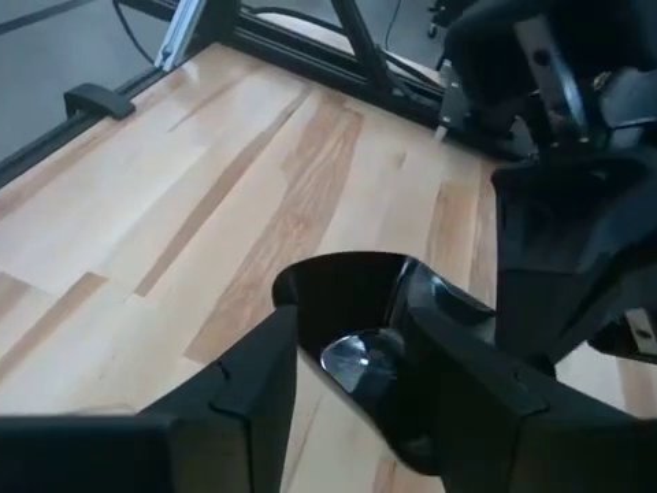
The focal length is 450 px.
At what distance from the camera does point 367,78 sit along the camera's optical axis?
1.840 feet

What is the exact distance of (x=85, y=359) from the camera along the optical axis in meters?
0.250

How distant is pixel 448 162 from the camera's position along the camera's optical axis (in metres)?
0.512

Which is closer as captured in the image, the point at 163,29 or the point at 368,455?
the point at 368,455

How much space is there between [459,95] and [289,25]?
0.833ft

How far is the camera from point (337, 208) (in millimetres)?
405

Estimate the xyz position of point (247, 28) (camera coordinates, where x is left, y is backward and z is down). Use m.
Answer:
(0.107, -0.576, -0.285)

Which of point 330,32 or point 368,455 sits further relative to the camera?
point 330,32

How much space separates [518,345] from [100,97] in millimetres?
413

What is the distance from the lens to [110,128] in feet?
1.294

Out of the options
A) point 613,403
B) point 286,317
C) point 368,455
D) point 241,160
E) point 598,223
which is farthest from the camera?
point 241,160

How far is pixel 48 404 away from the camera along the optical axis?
0.751 ft

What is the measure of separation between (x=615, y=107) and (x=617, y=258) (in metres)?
0.055

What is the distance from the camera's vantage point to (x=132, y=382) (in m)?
0.249

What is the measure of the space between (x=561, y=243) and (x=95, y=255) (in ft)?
0.922

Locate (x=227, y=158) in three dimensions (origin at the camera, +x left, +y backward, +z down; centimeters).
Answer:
(9.4, -41.2, -8.2)

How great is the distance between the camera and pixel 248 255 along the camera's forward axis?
338 mm
